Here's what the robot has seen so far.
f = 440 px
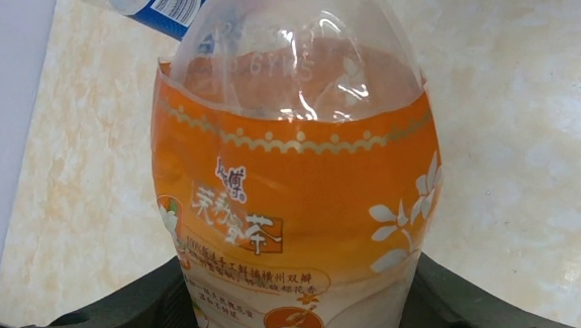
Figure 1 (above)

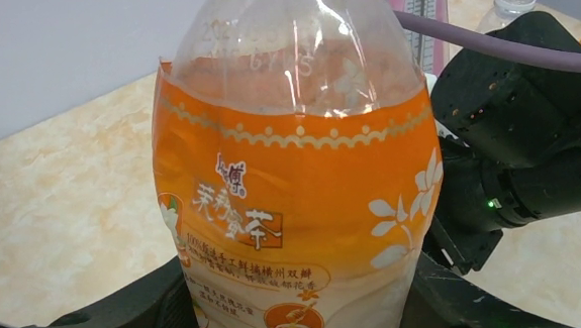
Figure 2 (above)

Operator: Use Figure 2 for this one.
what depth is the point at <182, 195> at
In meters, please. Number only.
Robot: 0.083
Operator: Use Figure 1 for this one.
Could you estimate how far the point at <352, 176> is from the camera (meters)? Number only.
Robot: 0.069
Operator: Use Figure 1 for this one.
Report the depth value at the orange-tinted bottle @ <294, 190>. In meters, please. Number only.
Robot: 0.069
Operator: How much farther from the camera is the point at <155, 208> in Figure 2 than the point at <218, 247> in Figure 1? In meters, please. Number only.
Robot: 0.411
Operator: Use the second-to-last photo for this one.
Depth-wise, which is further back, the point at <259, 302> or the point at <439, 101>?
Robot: point at <439, 101>
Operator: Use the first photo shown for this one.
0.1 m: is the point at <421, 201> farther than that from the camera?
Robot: nope
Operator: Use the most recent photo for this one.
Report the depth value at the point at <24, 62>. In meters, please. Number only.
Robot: 0.557
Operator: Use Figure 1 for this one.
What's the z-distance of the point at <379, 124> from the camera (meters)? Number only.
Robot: 0.070
